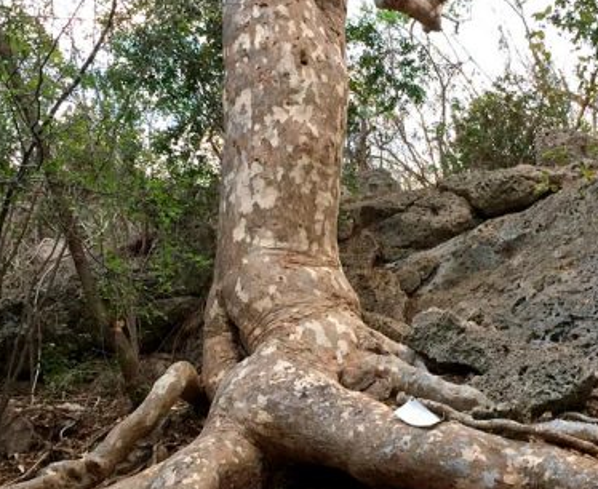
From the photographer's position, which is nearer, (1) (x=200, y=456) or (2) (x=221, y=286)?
(1) (x=200, y=456)

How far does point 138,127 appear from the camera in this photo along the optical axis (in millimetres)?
7564

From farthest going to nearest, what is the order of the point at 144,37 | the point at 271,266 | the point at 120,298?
the point at 144,37
the point at 120,298
the point at 271,266

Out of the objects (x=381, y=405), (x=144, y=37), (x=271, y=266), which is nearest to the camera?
(x=381, y=405)

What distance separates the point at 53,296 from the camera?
764 centimetres

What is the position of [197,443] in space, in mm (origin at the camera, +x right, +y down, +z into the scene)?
(-490, 970, 4492)

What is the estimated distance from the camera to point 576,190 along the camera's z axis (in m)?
6.79

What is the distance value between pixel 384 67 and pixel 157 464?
17.5ft

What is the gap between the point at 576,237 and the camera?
6.25 m

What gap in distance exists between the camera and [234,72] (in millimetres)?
6074

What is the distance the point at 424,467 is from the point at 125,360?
3.00 meters

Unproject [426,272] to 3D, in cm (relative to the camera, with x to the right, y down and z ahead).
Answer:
(102, 22, 723)

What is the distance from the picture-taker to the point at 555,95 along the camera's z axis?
900 cm

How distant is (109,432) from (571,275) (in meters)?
3.03

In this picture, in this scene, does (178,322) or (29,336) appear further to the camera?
(178,322)

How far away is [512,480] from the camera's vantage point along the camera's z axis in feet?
12.1

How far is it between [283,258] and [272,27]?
5.34 ft

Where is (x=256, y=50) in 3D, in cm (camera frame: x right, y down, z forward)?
(-27, -128, 603)

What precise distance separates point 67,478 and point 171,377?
0.82 metres

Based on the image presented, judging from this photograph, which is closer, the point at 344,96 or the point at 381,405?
the point at 381,405

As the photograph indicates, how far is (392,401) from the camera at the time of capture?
474 cm

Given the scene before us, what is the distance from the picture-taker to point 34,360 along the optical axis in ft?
22.9

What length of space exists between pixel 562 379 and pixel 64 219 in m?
3.19
